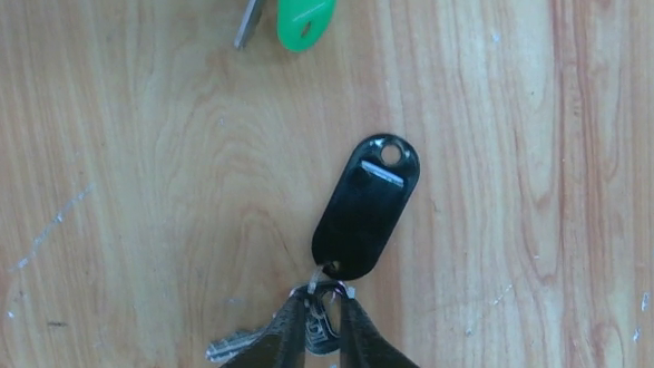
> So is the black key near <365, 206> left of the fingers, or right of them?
right
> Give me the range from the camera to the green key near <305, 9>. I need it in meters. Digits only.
0.131
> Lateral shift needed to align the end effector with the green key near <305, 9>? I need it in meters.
left by 0.005
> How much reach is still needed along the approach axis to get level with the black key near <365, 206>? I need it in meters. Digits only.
0.026
